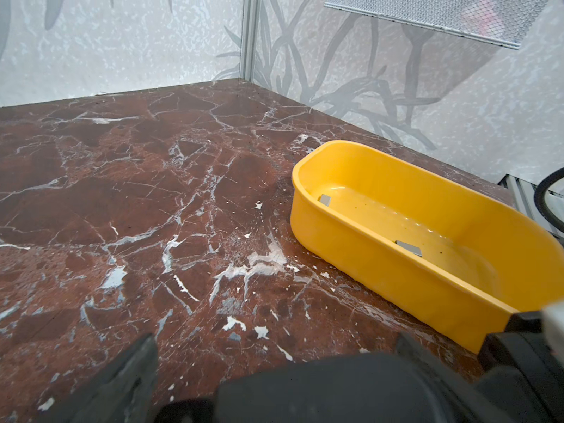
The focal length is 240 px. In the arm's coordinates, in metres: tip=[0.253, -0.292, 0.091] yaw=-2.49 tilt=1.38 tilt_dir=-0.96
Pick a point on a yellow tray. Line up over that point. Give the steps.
Yellow tray: pixel (493, 268)
Going straight down, the gripper lands at: (250, 414)
Error right in the picture ≈ 0.263 m
Error up in the picture ≈ 0.127 m
Picture right, in the arm's axes = (cos(yaw), sin(yaw)) = (cos(-2.49), sin(-2.49)) = (-0.795, -0.606)
Picture up, in the arm's axes = (-sin(yaw), cos(yaw)) = (0.606, -0.795)
Move = error right × picture right + error up × picture up = 0.263 × (-0.795, -0.606) + 0.127 × (0.606, -0.795) = (-0.132, -0.260) m
New position = tip + move = (0.253, -0.292) + (-0.132, -0.260) = (0.121, -0.552) m
Length of the move = √((-0.132)² + (-0.260)²) = 0.292 m
Lined up before the move (within 0.02 m)? 0.292 ≥ 0.02, so no
